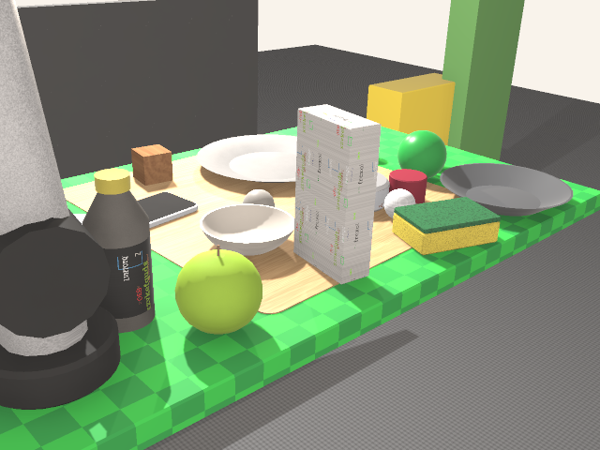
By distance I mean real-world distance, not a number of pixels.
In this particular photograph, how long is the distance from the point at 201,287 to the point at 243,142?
1.820 feet

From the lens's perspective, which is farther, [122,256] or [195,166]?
[195,166]

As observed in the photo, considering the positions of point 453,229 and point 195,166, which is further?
point 195,166

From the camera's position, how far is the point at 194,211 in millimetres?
871

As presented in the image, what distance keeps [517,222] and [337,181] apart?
319 millimetres

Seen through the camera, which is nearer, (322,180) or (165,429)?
(165,429)

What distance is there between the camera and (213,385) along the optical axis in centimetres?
55.3

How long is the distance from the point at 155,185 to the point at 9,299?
491 mm

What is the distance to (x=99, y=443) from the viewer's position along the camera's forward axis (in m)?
0.490

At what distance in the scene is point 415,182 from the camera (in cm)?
89.2

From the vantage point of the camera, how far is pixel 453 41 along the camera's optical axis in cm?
274.6

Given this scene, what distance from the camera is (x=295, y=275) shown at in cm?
72.6

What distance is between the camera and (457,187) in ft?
3.136

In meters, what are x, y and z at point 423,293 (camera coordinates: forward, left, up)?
(0.731, -0.132, -0.074)

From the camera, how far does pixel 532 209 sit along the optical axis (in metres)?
0.856

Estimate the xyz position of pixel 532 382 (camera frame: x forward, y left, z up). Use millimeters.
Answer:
(1914, -652, -444)

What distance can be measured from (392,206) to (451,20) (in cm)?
209.8
